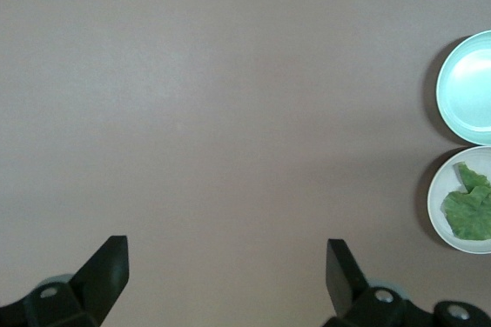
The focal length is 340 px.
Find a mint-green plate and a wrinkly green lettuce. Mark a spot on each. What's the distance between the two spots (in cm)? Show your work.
Mint-green plate: at (481, 78), depth ≈ 58.7 cm
Wrinkly green lettuce: at (475, 213), depth ≈ 59.7 cm
Offset in the image plane ≈ 24.0 cm
Depth offset = 59.7 − 58.7 = 1.0 cm
Total distance = √(offset in the image plane² + depth offset²) = √(24.0² + 1.0²) = 24.0 cm
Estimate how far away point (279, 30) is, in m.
0.593
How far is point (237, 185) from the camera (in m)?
0.623
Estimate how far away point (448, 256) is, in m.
0.628
